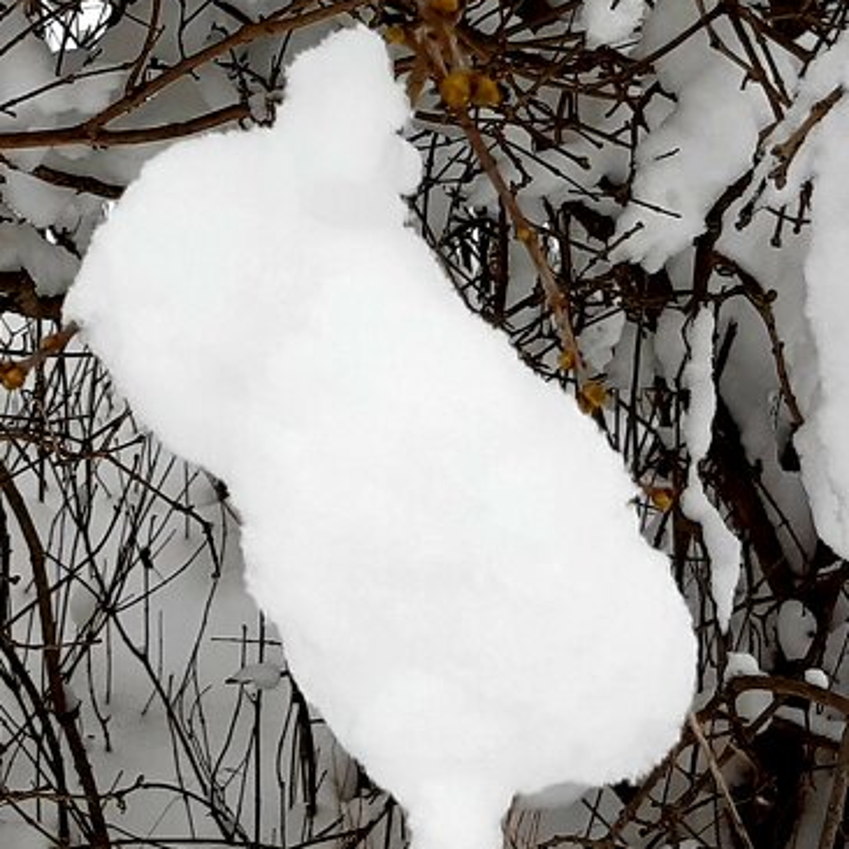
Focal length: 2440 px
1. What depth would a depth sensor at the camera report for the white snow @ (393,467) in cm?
About 64.2 cm.
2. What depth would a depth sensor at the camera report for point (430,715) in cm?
About 63.4 cm.
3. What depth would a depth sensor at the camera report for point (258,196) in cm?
About 70.4 cm.
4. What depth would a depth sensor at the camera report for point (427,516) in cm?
About 63.7 cm.
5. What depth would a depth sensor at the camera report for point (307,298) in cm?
About 68.3 cm.
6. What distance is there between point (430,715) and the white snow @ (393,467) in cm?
About 6.5 cm.
